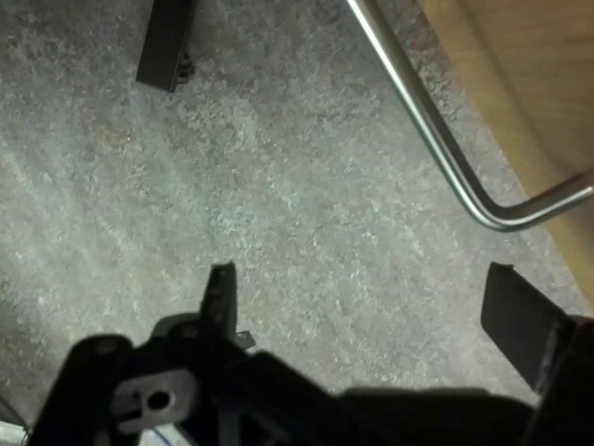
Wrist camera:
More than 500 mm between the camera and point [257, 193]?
yes

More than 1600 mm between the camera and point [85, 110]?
no

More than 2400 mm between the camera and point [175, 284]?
no

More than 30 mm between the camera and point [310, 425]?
yes

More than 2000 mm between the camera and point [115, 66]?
no

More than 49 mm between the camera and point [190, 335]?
yes

